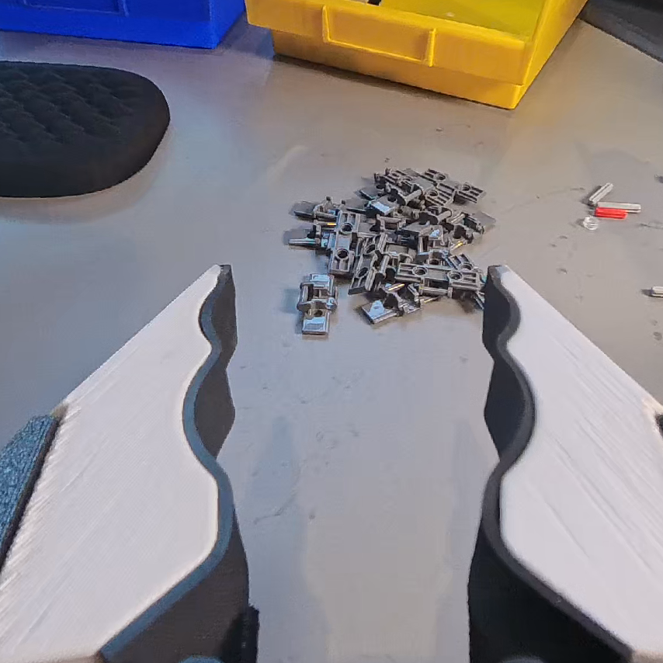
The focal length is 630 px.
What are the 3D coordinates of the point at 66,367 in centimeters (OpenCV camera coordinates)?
(-10.6, 1.4, 26.0)

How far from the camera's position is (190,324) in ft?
0.372

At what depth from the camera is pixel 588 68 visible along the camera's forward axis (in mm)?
463

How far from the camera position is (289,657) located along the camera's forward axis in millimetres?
182

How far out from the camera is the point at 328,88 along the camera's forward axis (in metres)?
0.436

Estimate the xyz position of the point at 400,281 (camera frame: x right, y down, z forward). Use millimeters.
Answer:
(33, -23, 286)

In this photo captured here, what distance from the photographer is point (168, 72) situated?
1.481 feet

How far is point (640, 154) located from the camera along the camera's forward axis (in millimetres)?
374

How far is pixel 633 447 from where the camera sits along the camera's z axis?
0.083 meters

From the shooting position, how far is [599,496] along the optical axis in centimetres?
7.7

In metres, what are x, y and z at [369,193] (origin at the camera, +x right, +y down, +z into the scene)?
(0.023, -0.076, 0.342)

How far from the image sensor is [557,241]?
0.315 metres
